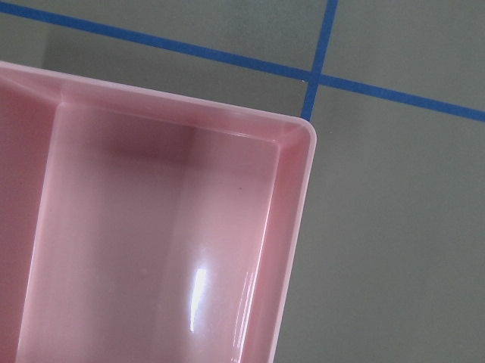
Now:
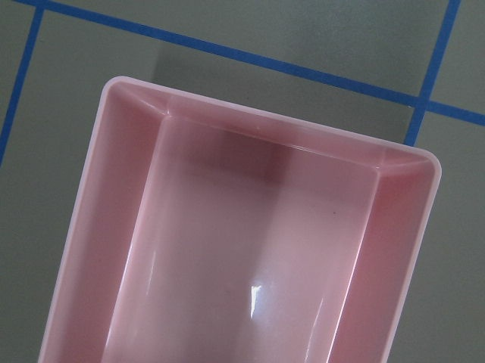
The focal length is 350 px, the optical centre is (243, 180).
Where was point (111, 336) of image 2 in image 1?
[23, 338]
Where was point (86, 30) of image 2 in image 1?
out of view
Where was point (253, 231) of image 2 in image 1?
[162, 214]
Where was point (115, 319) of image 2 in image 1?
[26, 319]
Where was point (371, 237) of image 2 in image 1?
[275, 209]
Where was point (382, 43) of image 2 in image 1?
[273, 20]
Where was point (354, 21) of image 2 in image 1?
out of view
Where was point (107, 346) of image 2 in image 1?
[20, 348]
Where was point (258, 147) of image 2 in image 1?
[160, 129]
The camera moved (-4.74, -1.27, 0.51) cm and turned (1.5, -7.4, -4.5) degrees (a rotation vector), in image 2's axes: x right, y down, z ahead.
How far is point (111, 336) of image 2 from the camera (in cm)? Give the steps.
Same point in image 1: (23, 338)
Lens distortion: small
Without the rotation = (23, 338) rotated by (-1.5, 7.4, 4.5) degrees = (69, 322)
Disparity in x = 69 - 111 = -42 px
Pixels from centre = 69 - 243 = -174 px
Depth = (focal length · move right - pixels from centre · move ahead) / disparity = (350 · (-4.74) - (-174) · 0.51) / (-42) = (-1659 - (-88.74)) / (-42) = -1570.26 / (-42) = 37.4 cm
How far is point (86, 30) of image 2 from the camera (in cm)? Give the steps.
Same point in image 1: out of view, so can't triangulate
Estimated depth ≈ 36.7 cm
